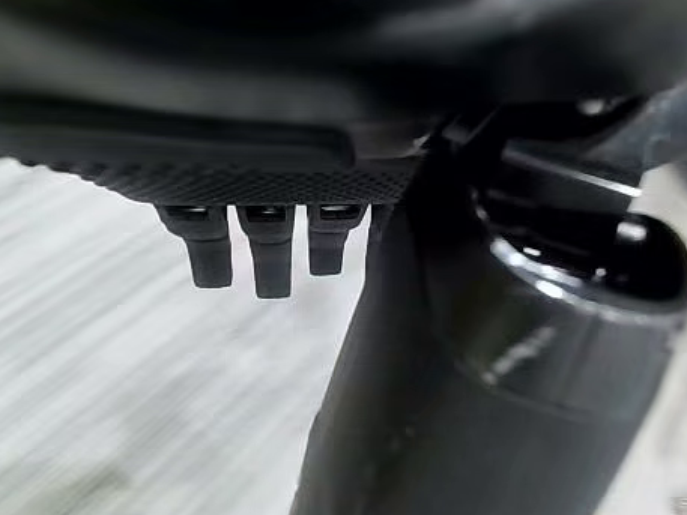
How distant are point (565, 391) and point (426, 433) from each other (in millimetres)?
20

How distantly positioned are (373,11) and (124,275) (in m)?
0.58

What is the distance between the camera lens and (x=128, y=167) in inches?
2.92

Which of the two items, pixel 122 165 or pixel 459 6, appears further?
pixel 122 165

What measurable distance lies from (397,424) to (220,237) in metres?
0.12

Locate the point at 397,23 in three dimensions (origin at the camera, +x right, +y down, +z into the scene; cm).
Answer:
(0.6, -2.4, 4.7)

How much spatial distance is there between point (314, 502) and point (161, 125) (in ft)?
0.25

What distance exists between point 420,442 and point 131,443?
53.8 cm

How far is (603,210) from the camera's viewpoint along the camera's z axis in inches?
2.31

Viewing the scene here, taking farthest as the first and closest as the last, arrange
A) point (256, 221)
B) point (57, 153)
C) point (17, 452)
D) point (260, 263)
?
point (17, 452) → point (260, 263) → point (256, 221) → point (57, 153)

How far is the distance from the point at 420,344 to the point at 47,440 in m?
0.56

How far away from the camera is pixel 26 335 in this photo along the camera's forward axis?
0.50m

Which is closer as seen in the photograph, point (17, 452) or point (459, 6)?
point (459, 6)

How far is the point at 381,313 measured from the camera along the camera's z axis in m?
0.08

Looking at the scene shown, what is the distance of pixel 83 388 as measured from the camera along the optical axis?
1.655 feet

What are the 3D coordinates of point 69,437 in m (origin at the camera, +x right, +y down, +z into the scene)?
(-0.295, 0.194, 0.487)

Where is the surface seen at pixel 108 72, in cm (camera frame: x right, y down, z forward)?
(-2.8, -2.2, 5.3)

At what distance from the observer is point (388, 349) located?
0.07m

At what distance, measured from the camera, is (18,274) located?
0.51 m

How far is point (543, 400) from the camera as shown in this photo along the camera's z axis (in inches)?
2.23

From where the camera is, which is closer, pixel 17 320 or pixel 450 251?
pixel 450 251

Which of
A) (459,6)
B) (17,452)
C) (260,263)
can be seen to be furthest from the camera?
(17,452)

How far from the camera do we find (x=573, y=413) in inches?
2.23
